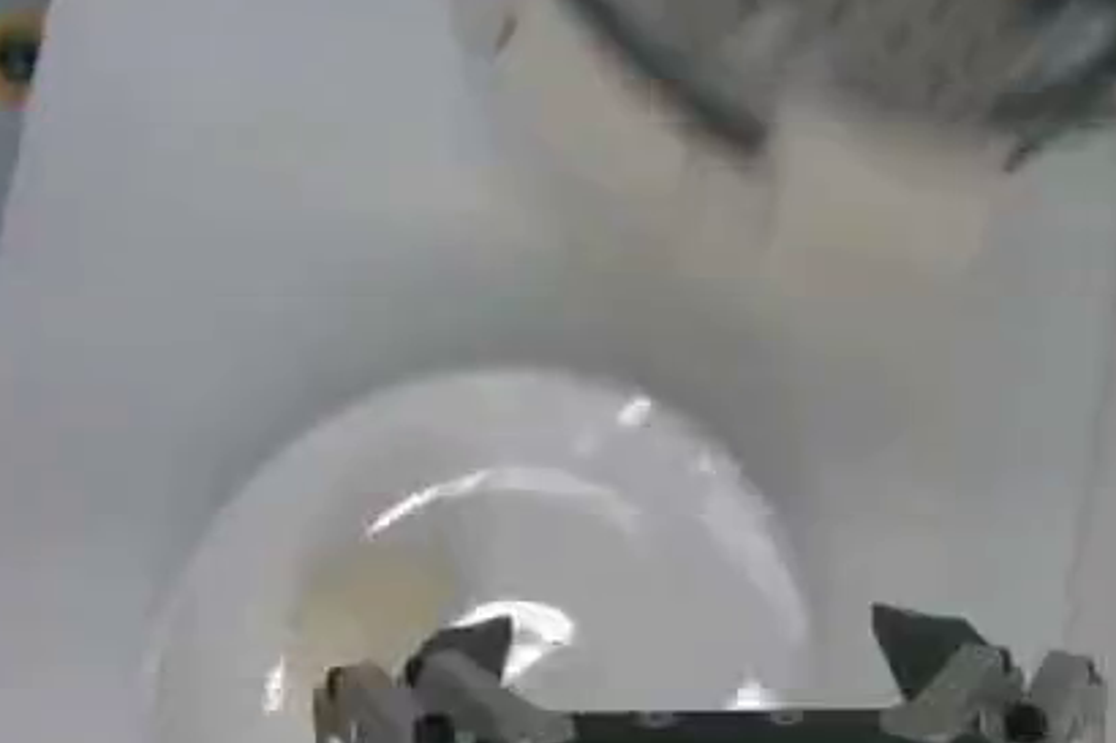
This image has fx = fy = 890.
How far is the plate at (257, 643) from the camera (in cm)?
39.5
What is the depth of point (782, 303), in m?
0.483
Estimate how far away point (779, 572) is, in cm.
45.7
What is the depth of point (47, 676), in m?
0.369
